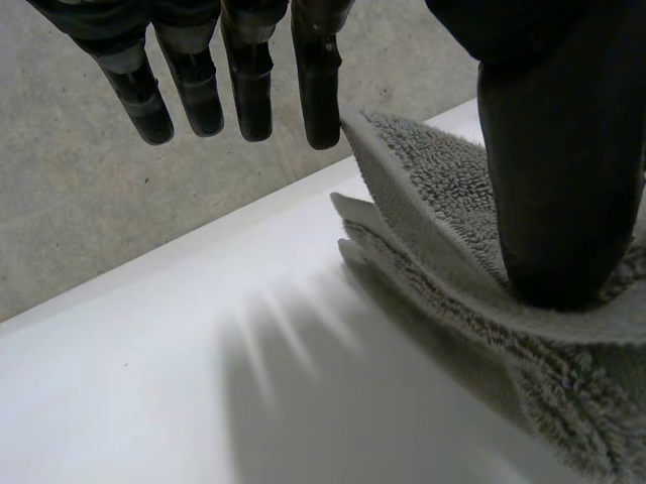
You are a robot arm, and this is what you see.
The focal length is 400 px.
> checking depth order, pixel <428, 33> or pixel <77, 240> nearer the camera?
Checking pixel <428, 33> against pixel <77, 240>, the one with less depth is pixel <77, 240>.
> How far is it from pixel <213, 37> over to pixel <47, 289>? Round it.
The actual distance between pixel <213, 37> and pixel <47, 289> is close to 45 centimetres.
> distance camera pixel <47, 289>
Round it.
Relative to the camera, pixel <47, 289> sits at a depth of 59 centimetres.
> Depth reading at pixel <221, 66>? Round it.
From the viewpoint of this photo, pixel <221, 66> is 60 centimetres away.
